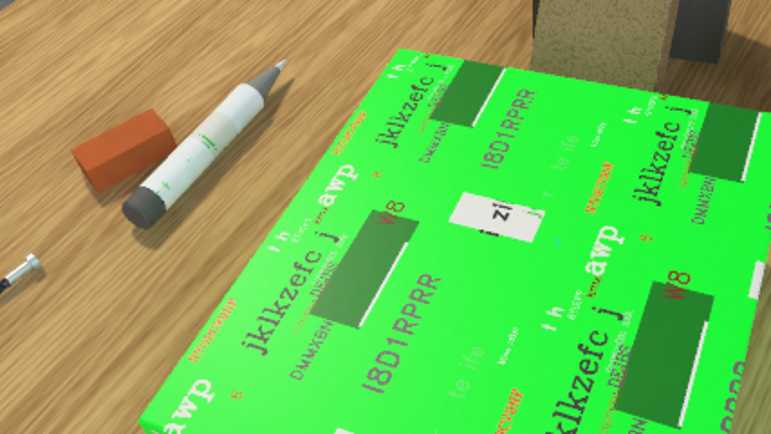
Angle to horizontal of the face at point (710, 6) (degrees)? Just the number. 90
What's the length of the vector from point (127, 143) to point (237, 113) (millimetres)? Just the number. 62
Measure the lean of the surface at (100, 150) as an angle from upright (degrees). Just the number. 89
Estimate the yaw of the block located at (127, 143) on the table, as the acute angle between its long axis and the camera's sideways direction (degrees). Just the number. 36
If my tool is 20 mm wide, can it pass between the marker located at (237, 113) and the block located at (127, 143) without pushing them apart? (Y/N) N.
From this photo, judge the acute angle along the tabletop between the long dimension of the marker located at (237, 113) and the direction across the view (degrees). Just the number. 60
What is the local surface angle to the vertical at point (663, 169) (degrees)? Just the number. 90
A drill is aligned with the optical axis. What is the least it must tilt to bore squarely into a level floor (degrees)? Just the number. 43
